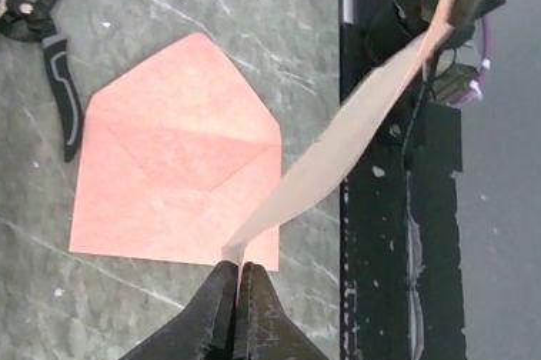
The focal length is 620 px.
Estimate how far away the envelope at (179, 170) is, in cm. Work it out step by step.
Real size ~ 19.0 cm
Endpoints: (168, 260), (196, 35)
Apparent size = sqrt((196 - 168)**2 + (260 - 35)**2) = 227 px
Depth = focal length * real size / apparent size = 620 * 19.0 / 227 = 51.9 cm
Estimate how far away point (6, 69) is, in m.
0.478
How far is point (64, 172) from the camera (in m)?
0.472
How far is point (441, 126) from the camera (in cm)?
59.5
